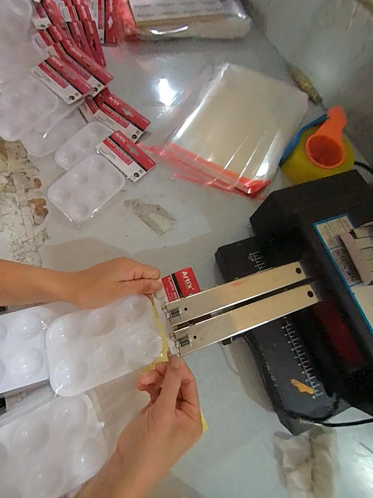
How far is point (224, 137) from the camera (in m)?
0.427
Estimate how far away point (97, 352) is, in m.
0.226
